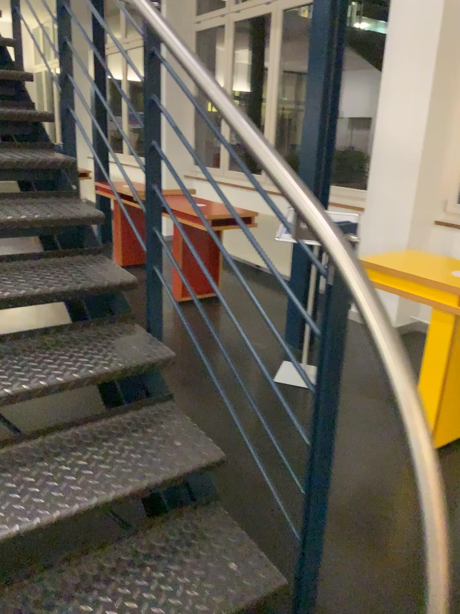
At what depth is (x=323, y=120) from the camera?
3.30m

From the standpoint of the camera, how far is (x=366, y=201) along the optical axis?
4.23 meters

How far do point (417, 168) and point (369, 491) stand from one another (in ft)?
8.02

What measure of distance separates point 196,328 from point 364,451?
184 cm

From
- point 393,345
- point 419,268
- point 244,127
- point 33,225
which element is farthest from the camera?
point 419,268

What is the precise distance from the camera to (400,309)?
14.0 feet

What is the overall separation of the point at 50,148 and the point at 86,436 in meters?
1.37

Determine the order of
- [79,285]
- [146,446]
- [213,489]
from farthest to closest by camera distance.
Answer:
[79,285] → [213,489] → [146,446]

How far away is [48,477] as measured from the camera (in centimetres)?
126

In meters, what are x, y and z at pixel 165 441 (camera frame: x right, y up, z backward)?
(-0.18, -0.39, -1.42)

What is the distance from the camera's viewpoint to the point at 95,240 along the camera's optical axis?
2004 mm

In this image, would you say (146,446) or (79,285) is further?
(79,285)

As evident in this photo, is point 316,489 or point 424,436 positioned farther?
point 316,489

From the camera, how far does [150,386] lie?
1.65 meters

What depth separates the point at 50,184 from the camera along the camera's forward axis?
2.15 metres

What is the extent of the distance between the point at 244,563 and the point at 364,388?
6.72ft

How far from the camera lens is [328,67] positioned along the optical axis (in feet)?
10.6

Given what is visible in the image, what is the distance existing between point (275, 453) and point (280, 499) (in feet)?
1.09

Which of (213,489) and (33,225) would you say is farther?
(33,225)

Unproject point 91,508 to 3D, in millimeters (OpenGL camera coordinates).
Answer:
(-419, -631, -1549)

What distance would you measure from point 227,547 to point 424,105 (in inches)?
132

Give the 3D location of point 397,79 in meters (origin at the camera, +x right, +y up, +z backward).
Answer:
(1.22, 1.60, -3.70)

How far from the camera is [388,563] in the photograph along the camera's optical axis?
6.22 feet
